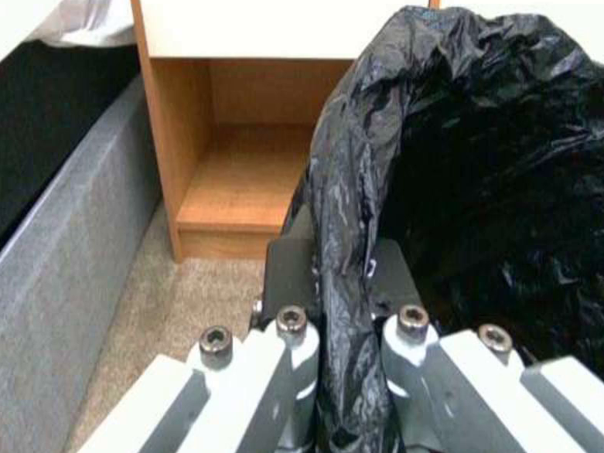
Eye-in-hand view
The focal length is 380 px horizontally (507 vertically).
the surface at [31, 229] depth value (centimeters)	41.8
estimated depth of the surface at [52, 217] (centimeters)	43.7
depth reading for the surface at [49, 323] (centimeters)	40.4
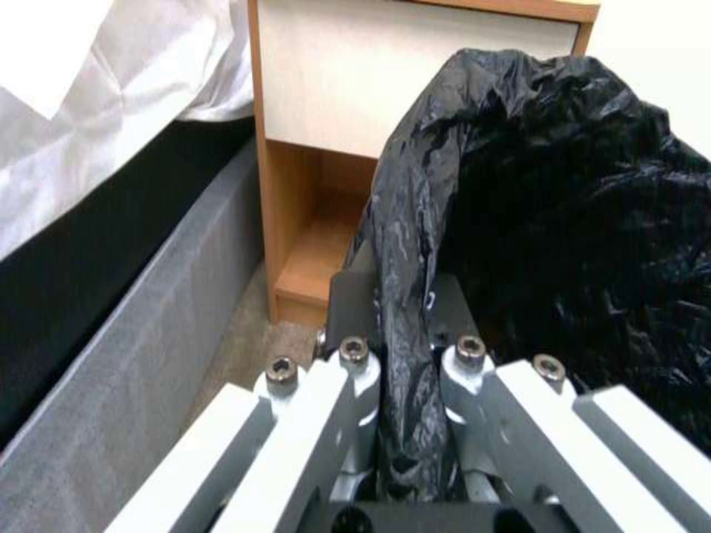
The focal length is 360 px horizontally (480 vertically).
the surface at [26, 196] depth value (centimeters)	23.3
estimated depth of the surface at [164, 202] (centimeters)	48.8
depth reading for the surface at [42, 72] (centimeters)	18.6
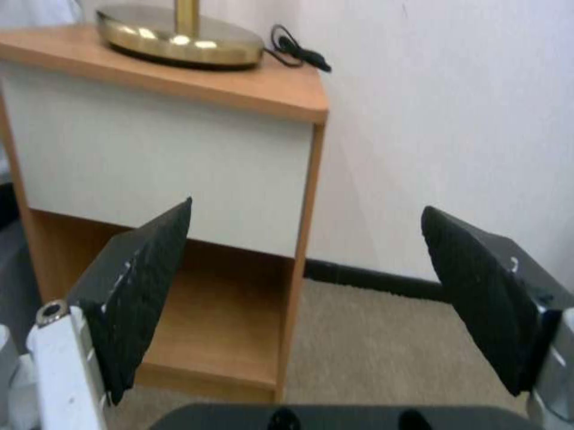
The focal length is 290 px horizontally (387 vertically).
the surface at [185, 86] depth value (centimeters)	31.0
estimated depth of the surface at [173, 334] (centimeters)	54.4
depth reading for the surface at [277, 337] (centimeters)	57.2
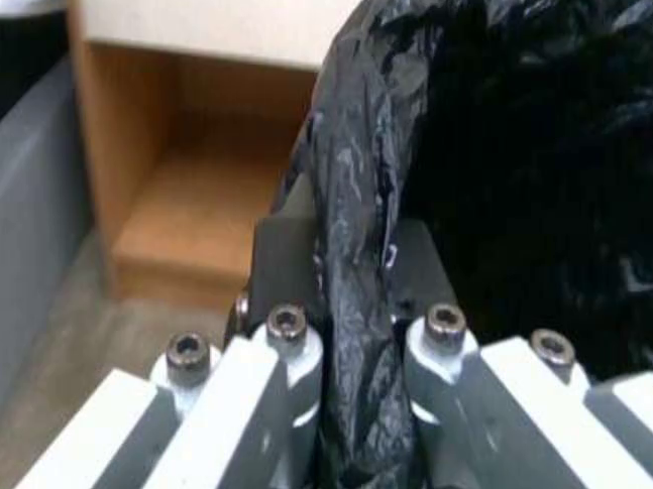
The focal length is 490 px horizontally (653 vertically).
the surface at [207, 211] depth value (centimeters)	65.3
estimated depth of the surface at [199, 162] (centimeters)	71.8
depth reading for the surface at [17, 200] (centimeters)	49.4
